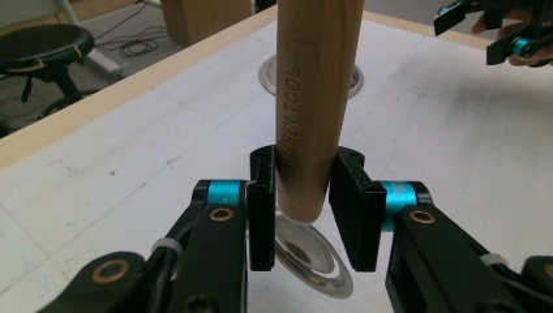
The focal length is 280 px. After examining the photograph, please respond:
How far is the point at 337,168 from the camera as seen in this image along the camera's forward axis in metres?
0.102

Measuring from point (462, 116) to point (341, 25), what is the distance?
0.352m

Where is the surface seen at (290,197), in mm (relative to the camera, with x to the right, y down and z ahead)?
(6, 17, 117)

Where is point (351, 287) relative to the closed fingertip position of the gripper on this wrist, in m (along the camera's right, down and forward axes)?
(0.045, 0.088, 0.092)

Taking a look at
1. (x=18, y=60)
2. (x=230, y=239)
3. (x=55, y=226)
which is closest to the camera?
(x=230, y=239)

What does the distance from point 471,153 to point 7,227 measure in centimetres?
44.9

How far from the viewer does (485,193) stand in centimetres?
26.8

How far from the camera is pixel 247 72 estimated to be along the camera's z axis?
16.42 inches

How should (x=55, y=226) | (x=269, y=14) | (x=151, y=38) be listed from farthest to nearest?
(x=151, y=38) → (x=269, y=14) → (x=55, y=226)

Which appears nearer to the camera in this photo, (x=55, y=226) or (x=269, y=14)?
(x=55, y=226)

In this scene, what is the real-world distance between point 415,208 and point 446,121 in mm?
326

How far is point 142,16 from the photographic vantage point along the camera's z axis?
7.124 feet

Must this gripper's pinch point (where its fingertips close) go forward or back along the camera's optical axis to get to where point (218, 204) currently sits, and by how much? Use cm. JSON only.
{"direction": "back", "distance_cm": 3.3}

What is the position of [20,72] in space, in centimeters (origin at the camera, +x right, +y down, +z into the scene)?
(-77.2, -25.4, 84.6)

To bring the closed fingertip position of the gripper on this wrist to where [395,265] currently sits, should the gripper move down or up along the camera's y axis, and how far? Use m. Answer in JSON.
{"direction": "down", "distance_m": 0.021}

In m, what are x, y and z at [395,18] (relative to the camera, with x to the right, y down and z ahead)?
(0.253, -0.293, 0.598)

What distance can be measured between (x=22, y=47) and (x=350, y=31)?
119.8 centimetres

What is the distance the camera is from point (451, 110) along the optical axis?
360 mm

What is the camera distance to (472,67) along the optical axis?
0.436 meters

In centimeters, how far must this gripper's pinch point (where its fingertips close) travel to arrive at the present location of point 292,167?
1.2

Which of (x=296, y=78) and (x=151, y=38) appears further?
(x=151, y=38)

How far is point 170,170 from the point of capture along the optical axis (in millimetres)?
284

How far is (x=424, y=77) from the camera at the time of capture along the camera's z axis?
415mm

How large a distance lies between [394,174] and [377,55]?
0.259 metres

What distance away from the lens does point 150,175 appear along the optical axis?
0.278 m

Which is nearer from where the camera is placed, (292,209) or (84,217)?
(292,209)

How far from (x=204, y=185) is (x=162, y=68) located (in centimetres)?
40.7
